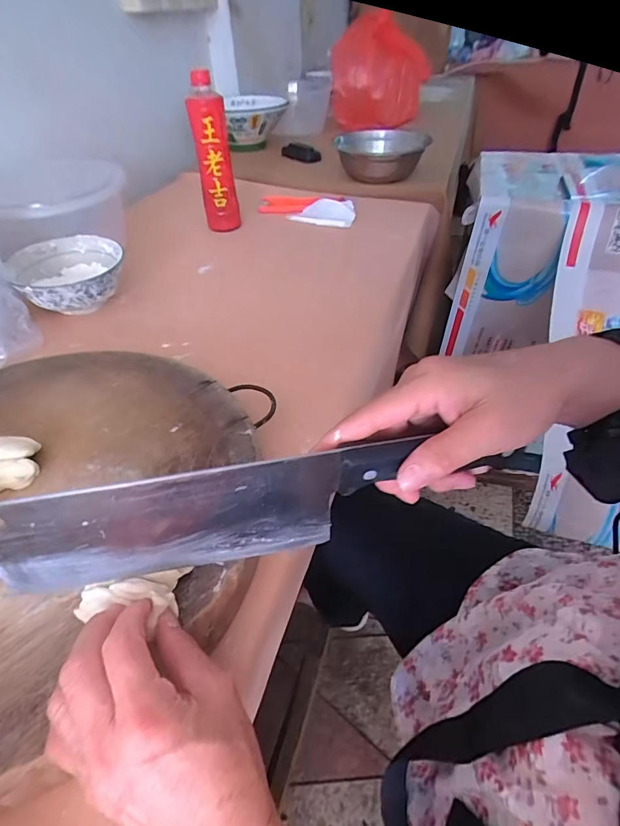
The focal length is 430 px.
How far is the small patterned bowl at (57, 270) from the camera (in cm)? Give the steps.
Edges: (4, 268), (121, 268)
Real size ≈ 16.1 cm
Size in pixels = 121 - 4 = 117 px
Depth = focal length * real size / size in pixels = 430 * 16.1 / 117 = 59.2 cm
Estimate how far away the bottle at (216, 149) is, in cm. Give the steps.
Edges: (199, 67), (225, 232)
Real size ≈ 28.2 cm
Size in pixels = sqrt((225 - 199)^2 + (232 - 67)^2) = 167 px
Depth = focal length * real size / size in pixels = 430 * 28.2 / 167 = 72.6 cm
